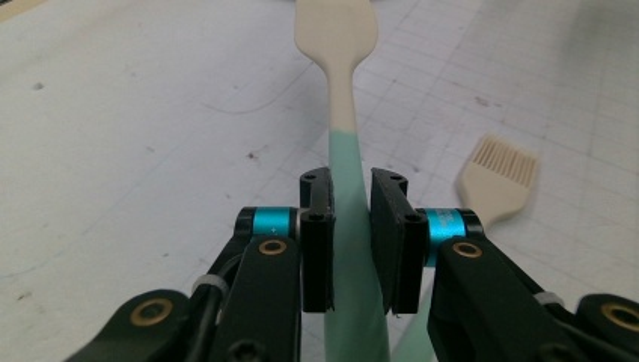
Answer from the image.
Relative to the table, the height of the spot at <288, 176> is 0.0 centimetres.
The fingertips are 4.3 centimetres off the table.
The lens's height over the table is 14.1 centimetres.
